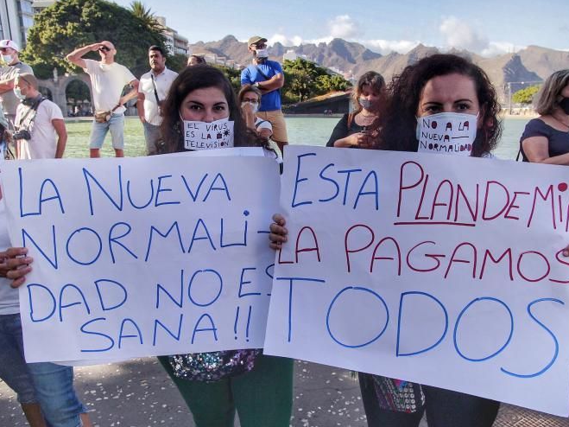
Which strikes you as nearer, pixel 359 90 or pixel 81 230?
pixel 81 230

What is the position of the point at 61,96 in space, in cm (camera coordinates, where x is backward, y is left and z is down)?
(-5055, 2637, -1389)

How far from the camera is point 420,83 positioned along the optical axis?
134 cm

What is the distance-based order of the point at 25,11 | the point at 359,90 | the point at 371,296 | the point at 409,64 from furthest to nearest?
the point at 25,11 > the point at 359,90 > the point at 409,64 > the point at 371,296

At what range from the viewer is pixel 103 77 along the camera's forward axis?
5.92 meters

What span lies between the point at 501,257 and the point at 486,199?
6.4 inches

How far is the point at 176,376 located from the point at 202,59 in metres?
3.95

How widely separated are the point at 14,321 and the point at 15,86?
4610 millimetres

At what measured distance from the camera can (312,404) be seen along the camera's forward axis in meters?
2.32

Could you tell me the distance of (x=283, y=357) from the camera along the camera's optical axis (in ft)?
4.59

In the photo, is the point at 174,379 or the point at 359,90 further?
the point at 359,90

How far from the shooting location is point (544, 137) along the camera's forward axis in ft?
8.68

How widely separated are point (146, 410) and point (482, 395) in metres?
1.83

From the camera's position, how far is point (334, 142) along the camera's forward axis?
3.53 meters

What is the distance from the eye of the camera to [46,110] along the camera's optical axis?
451 centimetres

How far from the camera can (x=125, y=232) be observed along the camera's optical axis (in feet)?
4.41

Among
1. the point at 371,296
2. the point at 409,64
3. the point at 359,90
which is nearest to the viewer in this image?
the point at 371,296

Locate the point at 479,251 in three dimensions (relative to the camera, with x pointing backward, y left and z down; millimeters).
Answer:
(-1126, -542, 106)

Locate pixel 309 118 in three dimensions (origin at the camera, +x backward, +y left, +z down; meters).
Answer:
(-12.56, -0.77, -2.87)

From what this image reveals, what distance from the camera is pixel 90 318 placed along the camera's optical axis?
137 centimetres

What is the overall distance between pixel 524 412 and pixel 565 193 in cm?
161

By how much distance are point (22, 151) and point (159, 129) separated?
11.8 feet
